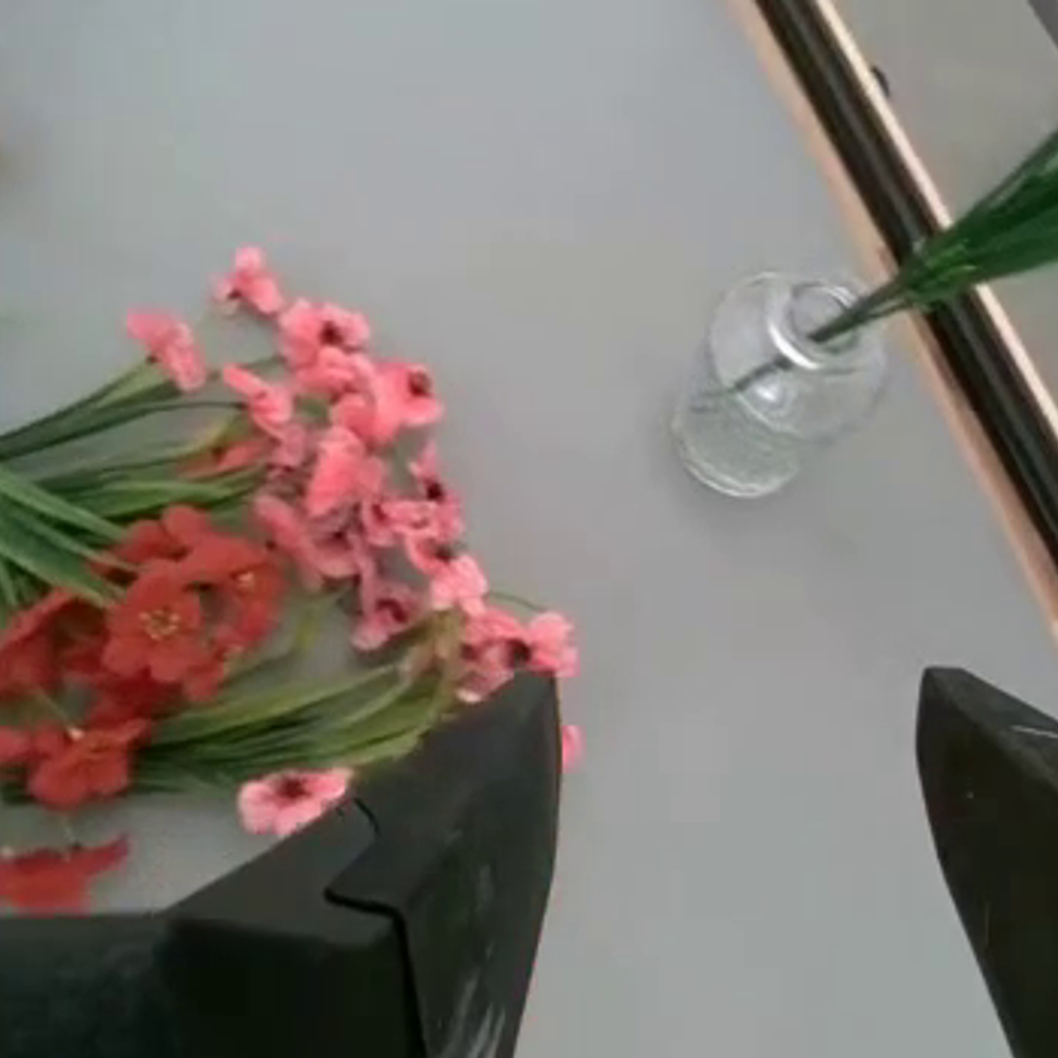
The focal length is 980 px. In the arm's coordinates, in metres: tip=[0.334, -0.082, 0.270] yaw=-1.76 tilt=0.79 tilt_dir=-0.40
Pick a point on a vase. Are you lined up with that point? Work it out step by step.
Vase: pixel (784, 376)
Spot straight below the gripper: (520, 889)
Offset right in the image ≈ 0.079 m
Offset up in the image ≈ 0.173 m
Image right, in the arm's axes = (cos(yaw), sin(yaw)) = (cos(-1.76), sin(-1.76)) = (-0.188, -0.982)
Image up, in the arm's axes = (-sin(yaw), cos(yaw)) = (0.982, -0.188)
Move = offset right × image right + offset up × image up = 0.079 × (-0.188, -0.982) + 0.173 × (0.982, -0.188) = (0.155, -0.110) m
New position = tip + move = (0.334, -0.082) + (0.155, -0.110) = (0.489, -0.192) m
Distance to move = √(0.155² + (-0.110)²) = 0.190 m
Lined up (within 0.02 m)? 0.190 ≥ 0.02, so no
